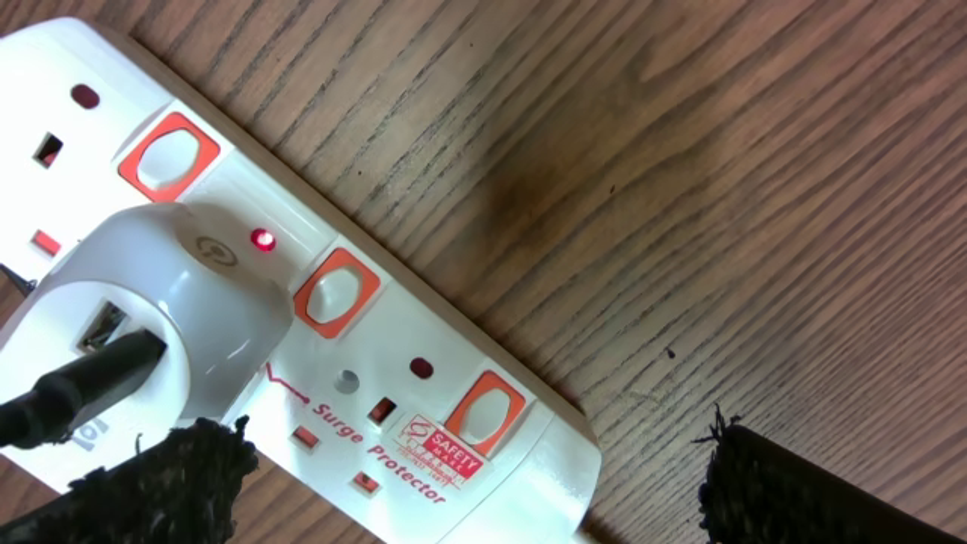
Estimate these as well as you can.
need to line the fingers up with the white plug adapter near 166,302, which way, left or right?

left

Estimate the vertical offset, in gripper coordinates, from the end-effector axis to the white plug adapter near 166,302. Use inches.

1.0 inches up

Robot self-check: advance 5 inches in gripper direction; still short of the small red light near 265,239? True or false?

false

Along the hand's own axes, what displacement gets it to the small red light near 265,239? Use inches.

2.3 inches left, then 1.0 inches up, then 2.0 inches forward

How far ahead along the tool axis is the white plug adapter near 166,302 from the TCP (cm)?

1.4 centimetres

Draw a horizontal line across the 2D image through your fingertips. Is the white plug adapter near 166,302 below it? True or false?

false

